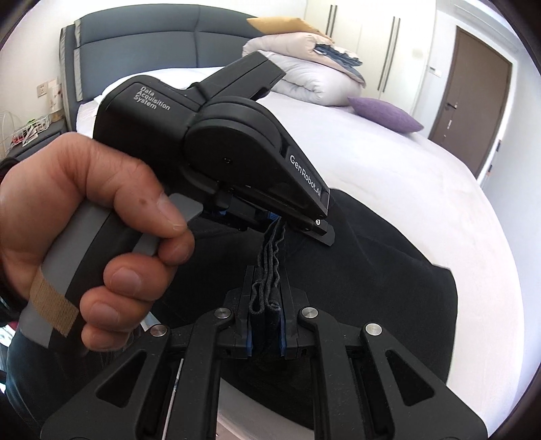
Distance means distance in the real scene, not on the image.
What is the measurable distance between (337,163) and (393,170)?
184mm

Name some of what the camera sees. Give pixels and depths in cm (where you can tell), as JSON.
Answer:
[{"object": "pants", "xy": [388, 288]}, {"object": "folded duvet", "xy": [311, 78], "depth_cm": 83.8}, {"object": "grey headboard", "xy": [142, 44]}, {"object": "brown door", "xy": [473, 101]}, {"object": "purple pillow", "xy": [385, 113], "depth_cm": 83.4}]

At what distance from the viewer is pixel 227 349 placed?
0.061 meters

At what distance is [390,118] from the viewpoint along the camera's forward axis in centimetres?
83.0

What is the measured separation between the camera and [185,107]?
0.073 m

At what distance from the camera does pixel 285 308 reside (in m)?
0.078

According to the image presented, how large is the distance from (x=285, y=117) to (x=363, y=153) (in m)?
0.298

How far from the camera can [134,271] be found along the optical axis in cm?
7.1

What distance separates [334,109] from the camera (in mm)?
920

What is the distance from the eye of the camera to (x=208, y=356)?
5.0cm

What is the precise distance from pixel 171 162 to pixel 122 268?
4.8 centimetres

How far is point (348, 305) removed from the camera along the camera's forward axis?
12.5 centimetres

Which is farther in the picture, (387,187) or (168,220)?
(387,187)

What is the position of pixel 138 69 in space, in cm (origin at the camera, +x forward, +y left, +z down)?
(90.5, 81.3, -95.9)

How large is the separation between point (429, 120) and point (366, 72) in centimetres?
103.0

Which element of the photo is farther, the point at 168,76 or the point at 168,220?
the point at 168,76

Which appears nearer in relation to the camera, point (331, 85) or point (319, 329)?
point (319, 329)

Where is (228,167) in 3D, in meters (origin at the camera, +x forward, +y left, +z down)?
(0.083, 0.015, -0.021)
